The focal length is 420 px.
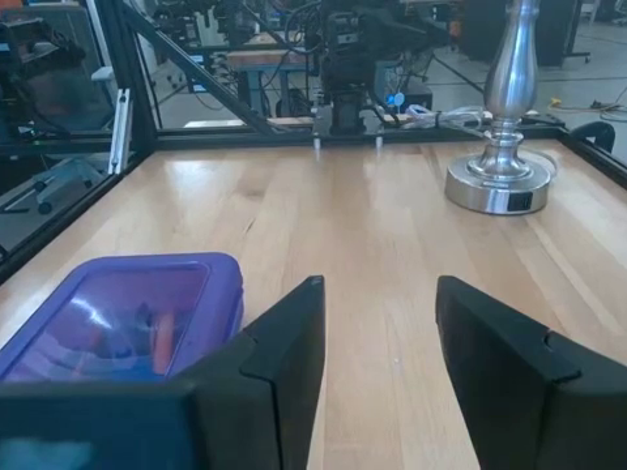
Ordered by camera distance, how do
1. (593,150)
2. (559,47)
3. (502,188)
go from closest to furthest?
(502,188) < (593,150) < (559,47)

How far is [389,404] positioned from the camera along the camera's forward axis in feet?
0.903

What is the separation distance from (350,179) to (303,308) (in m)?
0.525

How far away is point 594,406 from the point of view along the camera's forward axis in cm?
5.0

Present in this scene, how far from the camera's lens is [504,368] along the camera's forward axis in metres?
0.070

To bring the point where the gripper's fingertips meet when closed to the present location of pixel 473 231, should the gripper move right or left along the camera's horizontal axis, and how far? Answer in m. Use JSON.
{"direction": "right", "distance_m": 0.158}

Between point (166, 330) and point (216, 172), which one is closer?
point (166, 330)

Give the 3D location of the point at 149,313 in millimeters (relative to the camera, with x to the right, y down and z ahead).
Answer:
(-134, 65, 358)

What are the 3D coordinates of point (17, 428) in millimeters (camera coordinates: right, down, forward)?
(-24, 16, 35)

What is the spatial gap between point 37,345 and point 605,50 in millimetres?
4550

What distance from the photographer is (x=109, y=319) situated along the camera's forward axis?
0.343m

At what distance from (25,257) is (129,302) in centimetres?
19.9

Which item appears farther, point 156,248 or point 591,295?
point 156,248

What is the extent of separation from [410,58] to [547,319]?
38.5 cm

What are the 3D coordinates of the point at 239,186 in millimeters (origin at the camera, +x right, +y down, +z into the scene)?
(-103, -70, 609)

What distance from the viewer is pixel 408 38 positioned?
51.3 cm

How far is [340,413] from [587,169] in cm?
52.0

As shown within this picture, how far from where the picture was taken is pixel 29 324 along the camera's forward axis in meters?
0.286

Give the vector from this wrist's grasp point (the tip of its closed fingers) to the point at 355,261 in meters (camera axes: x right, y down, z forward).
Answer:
(0.025, 0.009, 0.312)

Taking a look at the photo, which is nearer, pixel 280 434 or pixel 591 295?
pixel 280 434

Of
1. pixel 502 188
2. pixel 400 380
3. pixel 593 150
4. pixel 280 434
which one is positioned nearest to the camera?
pixel 280 434

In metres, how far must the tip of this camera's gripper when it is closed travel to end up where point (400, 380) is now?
0.205

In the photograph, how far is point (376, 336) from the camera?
0.330 m

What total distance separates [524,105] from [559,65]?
12.915 ft

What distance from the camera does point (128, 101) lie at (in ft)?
2.259

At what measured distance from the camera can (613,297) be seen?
1.130 feet

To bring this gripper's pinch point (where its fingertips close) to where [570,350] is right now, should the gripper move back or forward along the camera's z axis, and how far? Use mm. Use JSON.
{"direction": "back", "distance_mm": 41}
